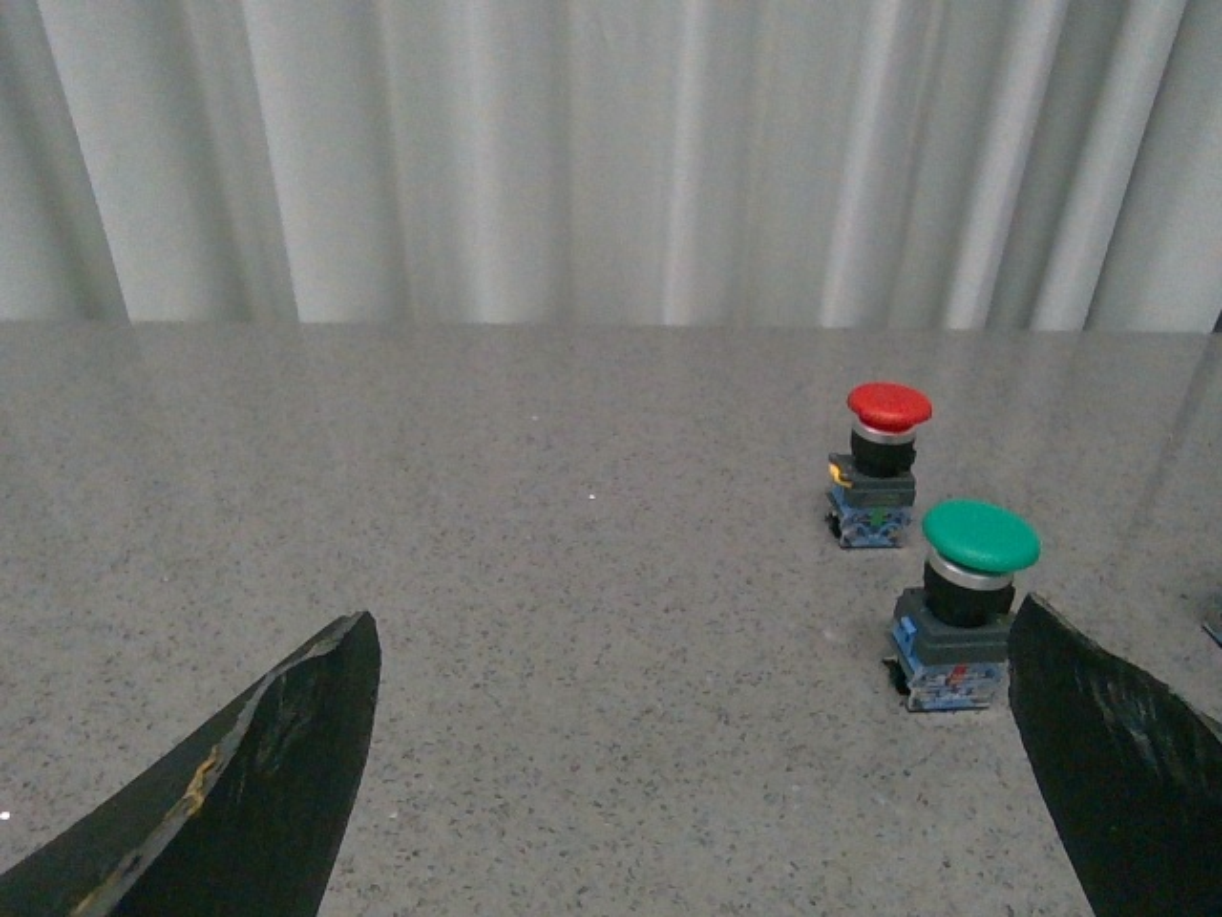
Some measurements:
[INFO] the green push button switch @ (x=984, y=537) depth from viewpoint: 25.9 cm
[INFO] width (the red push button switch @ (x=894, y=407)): 3.5 cm
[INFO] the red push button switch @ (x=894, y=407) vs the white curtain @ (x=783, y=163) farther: The white curtain
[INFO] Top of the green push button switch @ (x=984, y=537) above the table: 7.4 cm
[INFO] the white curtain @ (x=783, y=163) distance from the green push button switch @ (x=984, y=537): 44.8 cm
